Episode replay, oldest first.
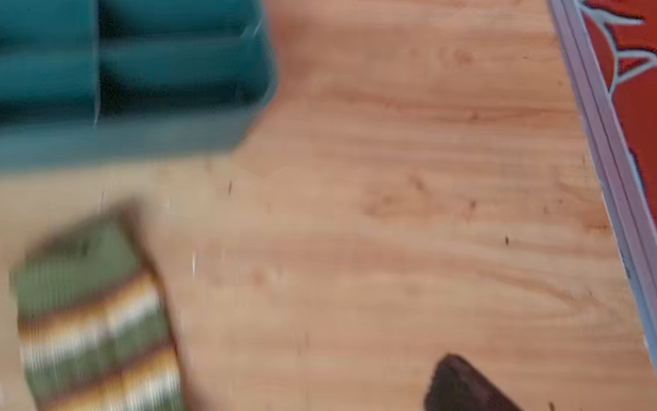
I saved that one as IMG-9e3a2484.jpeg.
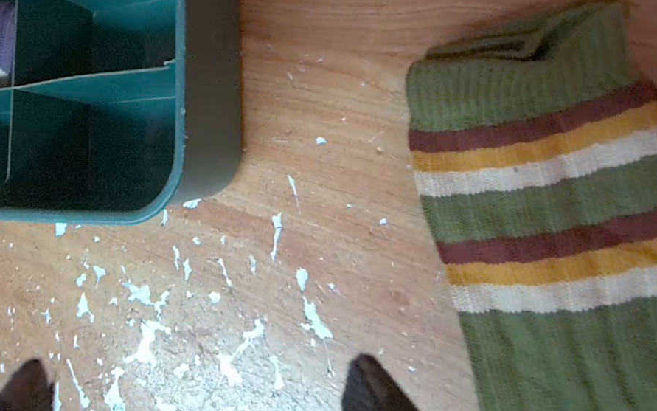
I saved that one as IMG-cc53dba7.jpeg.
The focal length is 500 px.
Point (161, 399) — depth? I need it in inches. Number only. 11.5
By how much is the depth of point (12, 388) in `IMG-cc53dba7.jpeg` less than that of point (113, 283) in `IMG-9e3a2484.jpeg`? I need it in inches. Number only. 9.3
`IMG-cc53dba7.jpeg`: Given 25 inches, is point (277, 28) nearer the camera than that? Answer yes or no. yes
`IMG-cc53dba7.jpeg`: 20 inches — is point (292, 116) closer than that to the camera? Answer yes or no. yes
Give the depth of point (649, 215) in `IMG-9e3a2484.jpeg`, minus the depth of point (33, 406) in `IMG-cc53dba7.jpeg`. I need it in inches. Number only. 17.0
